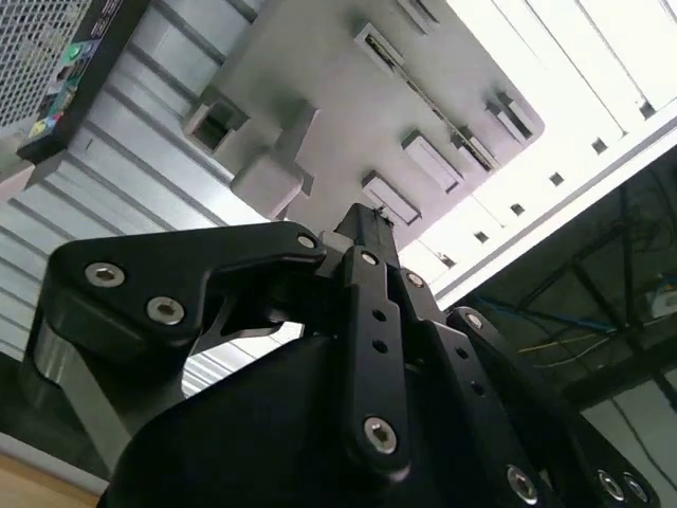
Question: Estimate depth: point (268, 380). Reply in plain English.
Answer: That's 0.073 metres.

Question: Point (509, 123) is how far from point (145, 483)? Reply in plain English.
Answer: approx 0.318 metres

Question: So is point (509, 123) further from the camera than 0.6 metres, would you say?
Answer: no

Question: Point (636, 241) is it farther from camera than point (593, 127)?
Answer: yes

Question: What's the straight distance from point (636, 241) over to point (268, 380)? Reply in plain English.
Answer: 1.522 metres or so.

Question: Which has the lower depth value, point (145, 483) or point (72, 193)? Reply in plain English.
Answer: point (145, 483)

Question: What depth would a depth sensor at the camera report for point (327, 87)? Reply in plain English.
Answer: It's 0.318 metres away.

